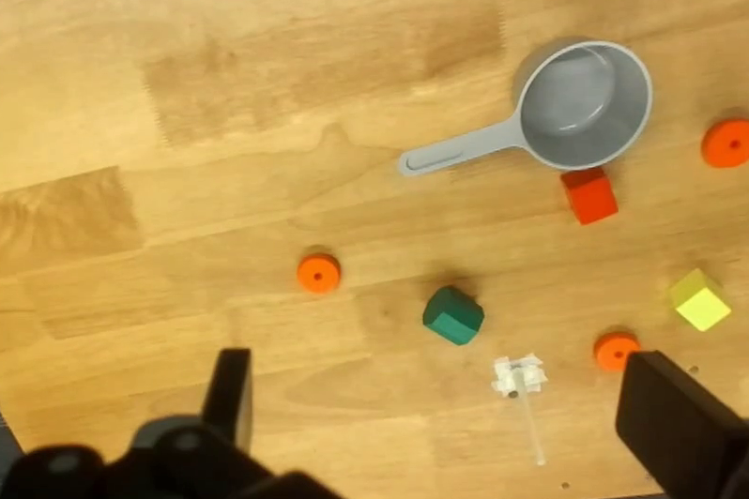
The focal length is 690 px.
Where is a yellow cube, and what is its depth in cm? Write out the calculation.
Location: (701, 307)
Endpoints: (682, 279), (715, 323)
Size in the image = √((715 - 682)² + (323 - 279)²) = 55 px
Physical size ≈ 4.4 cm
Distance from the camera = focal length × physical size / size in the image = 690 × 4.4 / 55 = 55.2 cm
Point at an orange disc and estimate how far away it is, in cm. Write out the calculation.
Location: (730, 138)
Endpoints: (730, 119), (730, 167)
Size in the image = 167 - 119 = 48 px
Physical size ≈ 3.6 cm
Distance from the camera = focal length × physical size / size in the image = 690 × 3.6 / 48 = 51.8 cm
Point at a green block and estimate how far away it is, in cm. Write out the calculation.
Location: (450, 311)
Endpoints: (429, 300), (478, 330)
Size in the image = √((478 - 429)² + (330 - 300)²) = 57 px
Physical size ≈ 4.8 cm
Distance from the camera = focal length × physical size / size in the image = 690 × 4.8 / 57 = 58.1 cm
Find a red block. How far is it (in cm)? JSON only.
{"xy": [588, 188], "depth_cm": 51.1}
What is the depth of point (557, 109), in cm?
51.5
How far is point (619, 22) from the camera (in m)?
0.48
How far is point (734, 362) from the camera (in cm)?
61.4
